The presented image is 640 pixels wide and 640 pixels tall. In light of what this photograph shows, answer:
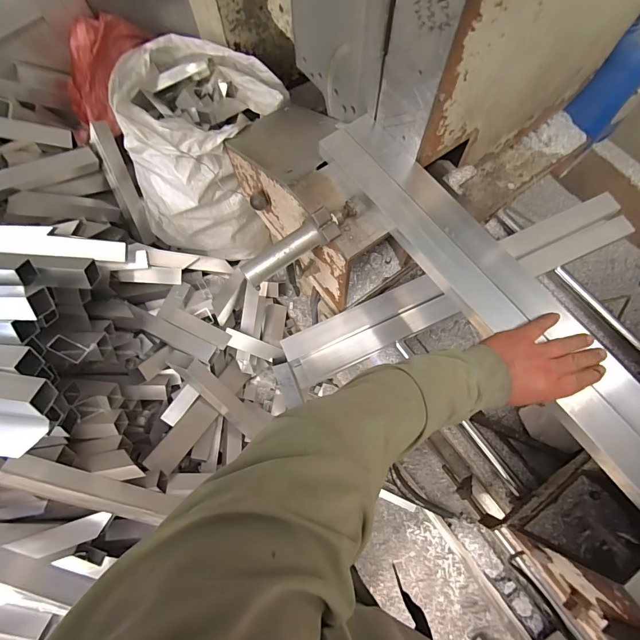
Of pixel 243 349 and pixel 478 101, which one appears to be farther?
pixel 243 349

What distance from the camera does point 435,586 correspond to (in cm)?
117.5

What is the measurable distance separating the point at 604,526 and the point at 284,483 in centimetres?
70.9

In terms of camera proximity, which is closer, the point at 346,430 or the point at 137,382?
the point at 346,430

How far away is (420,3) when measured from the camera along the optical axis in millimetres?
411

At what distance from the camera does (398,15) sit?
1.474 ft

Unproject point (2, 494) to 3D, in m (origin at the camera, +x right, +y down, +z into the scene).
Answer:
(-0.746, 0.408, 0.853)

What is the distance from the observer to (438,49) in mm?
428

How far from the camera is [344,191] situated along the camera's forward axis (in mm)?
600

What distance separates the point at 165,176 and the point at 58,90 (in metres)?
0.726

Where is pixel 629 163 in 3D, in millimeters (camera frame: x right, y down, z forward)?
(1127, -569, 1324)

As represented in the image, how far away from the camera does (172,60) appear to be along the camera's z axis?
0.980 m

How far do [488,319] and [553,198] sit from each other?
1.391 meters

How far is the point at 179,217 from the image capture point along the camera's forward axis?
98.6 centimetres

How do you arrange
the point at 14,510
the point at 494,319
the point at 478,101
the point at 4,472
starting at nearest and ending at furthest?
the point at 494,319, the point at 478,101, the point at 4,472, the point at 14,510

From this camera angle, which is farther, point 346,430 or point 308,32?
point 308,32

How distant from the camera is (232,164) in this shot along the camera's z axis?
88.1 centimetres

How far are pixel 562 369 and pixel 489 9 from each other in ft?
1.379

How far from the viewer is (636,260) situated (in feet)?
4.699

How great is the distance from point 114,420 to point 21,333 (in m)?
0.336

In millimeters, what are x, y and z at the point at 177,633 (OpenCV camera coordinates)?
(-52, 114, 132)

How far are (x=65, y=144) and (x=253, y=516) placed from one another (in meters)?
1.375

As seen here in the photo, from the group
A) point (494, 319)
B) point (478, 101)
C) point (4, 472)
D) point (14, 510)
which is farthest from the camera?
point (14, 510)
